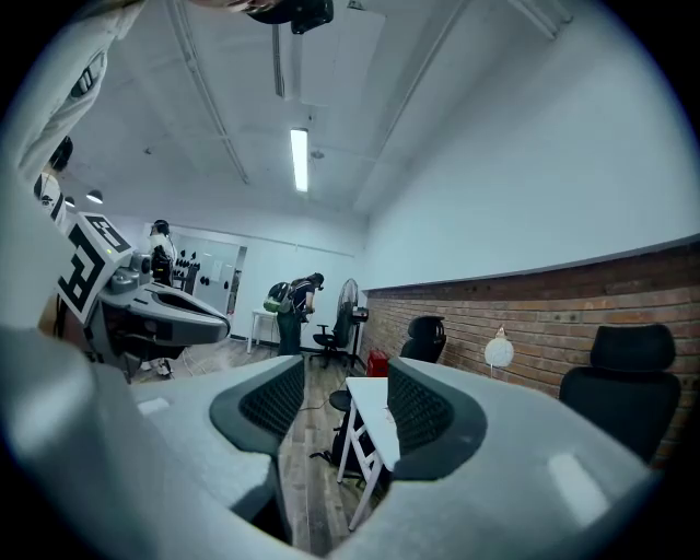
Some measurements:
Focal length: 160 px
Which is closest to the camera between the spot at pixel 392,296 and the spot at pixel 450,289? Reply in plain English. The spot at pixel 450,289 is nearer.
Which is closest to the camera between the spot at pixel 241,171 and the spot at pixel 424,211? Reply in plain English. The spot at pixel 424,211 is nearer.
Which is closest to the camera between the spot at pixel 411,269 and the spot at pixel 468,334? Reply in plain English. The spot at pixel 468,334 is nearer.
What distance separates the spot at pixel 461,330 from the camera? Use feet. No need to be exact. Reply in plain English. 3 ft, roughly.
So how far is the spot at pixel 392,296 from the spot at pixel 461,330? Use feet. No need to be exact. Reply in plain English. Roughly 4 ft in a straight line.
